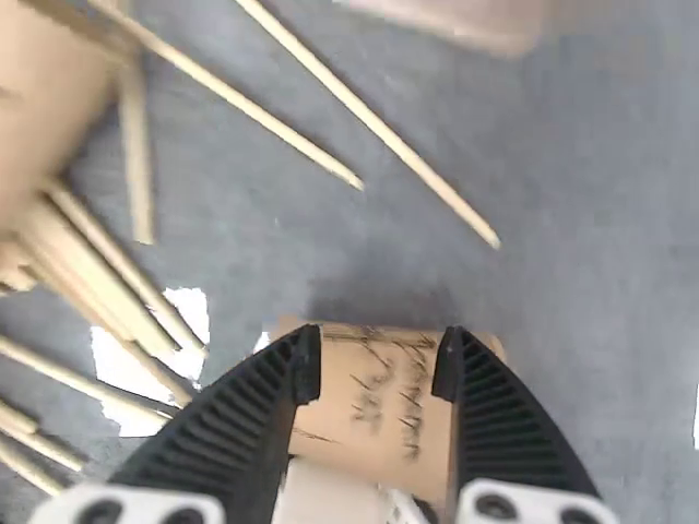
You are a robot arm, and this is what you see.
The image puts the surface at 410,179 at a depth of 22.7 cm.
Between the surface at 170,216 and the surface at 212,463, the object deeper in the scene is the surface at 170,216.
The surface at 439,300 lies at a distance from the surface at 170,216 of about 13.4 cm.
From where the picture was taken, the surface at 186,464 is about 8.3 cm away.
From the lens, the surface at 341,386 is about 18.5 cm away.
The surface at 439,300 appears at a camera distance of 23.8 cm.
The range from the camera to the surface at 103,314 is 23.7 cm.
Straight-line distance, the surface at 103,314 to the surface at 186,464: 18.0 cm.
